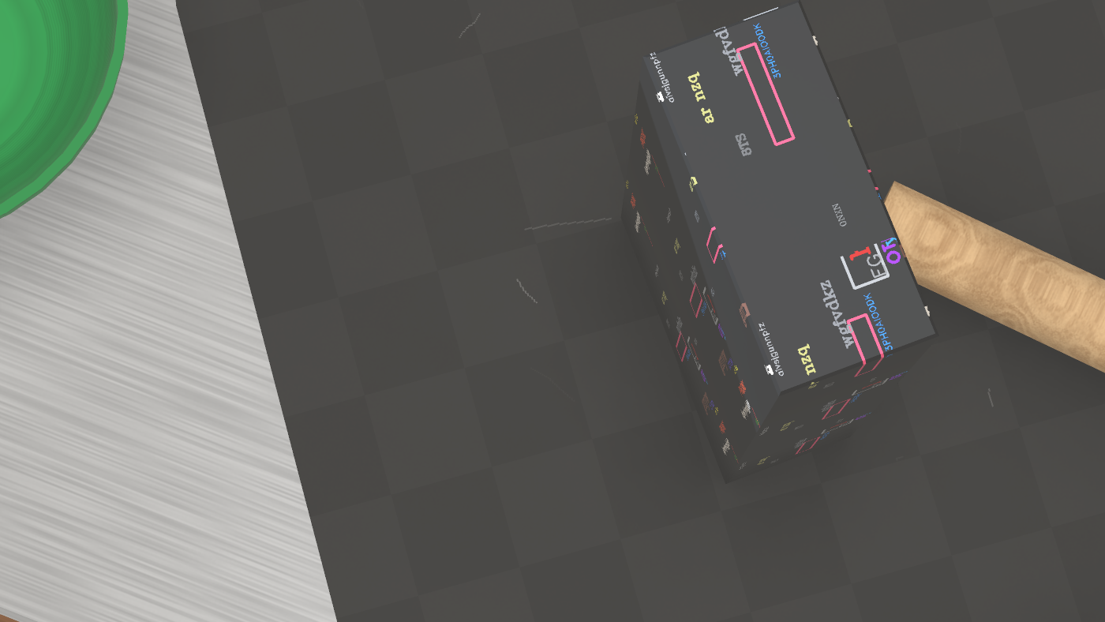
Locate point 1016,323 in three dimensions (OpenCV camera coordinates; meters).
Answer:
(0.135, 0.004, 0.716)

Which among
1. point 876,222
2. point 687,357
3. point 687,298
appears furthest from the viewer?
point 687,357

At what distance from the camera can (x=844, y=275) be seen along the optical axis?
565mm

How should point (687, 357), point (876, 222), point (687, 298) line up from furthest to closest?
point (687, 357) → point (687, 298) → point (876, 222)

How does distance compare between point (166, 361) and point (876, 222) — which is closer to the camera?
point (876, 222)

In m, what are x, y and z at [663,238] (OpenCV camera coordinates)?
(0.030, -0.019, 0.659)

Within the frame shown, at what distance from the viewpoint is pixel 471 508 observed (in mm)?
723

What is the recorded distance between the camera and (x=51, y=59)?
74.3 centimetres

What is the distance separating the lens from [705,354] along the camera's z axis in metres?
0.661

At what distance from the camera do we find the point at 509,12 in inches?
29.61

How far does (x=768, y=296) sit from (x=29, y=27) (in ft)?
0.950

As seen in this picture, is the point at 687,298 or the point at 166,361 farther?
the point at 166,361

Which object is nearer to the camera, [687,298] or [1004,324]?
[687,298]

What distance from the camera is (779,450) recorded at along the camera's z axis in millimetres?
685

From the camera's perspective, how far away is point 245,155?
0.743 m

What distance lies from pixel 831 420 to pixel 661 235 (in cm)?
6.7

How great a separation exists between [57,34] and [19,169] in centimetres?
4.5

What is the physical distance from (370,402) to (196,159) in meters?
0.092

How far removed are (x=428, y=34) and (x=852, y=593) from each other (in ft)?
0.694

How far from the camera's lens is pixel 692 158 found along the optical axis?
1.869 ft

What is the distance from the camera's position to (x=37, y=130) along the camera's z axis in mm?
735

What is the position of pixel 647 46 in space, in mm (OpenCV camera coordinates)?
(29, -81, 750)

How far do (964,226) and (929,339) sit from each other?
0.524 ft
